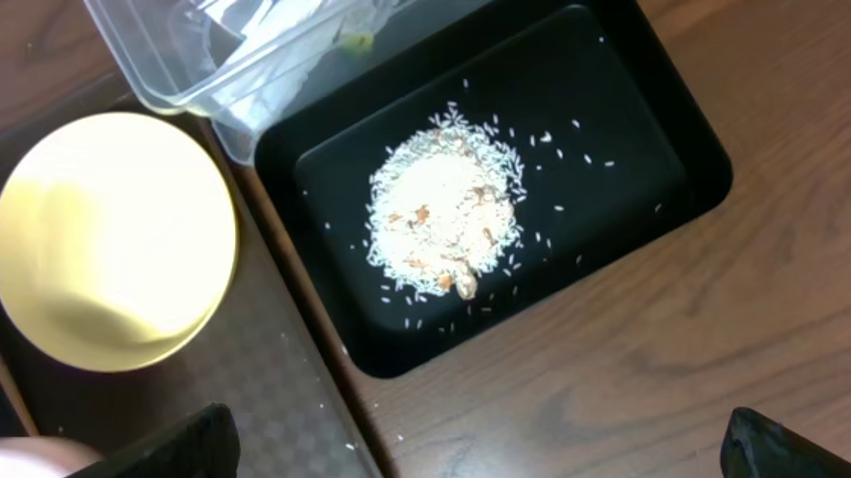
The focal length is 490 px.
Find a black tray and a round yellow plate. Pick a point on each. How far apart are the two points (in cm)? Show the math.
Black tray: pixel (560, 61), depth ≈ 35.2 cm
Round yellow plate: pixel (116, 217), depth ≈ 37.0 cm
Offset in the image plane ≈ 35.1 cm
Depth offset = 37.0 − 35.2 = 1.8 cm
Straight-line distance = √(offset in the image plane² + depth offset²) = √(35.1² + 1.8²) = 35.1 cm
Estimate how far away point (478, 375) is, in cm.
34.8
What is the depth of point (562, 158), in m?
0.348
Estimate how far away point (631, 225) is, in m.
0.343
